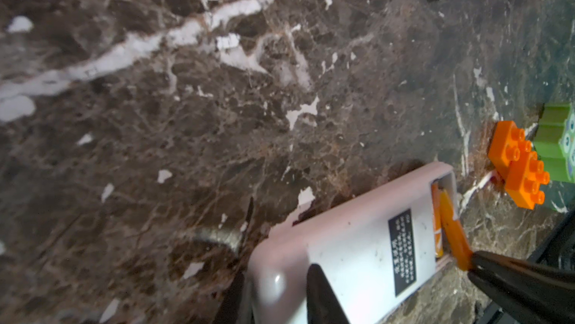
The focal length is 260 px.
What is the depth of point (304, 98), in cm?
11.4
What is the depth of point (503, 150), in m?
0.194
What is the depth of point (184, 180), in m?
0.090
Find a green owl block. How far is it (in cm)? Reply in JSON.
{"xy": [559, 136], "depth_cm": 23.4}
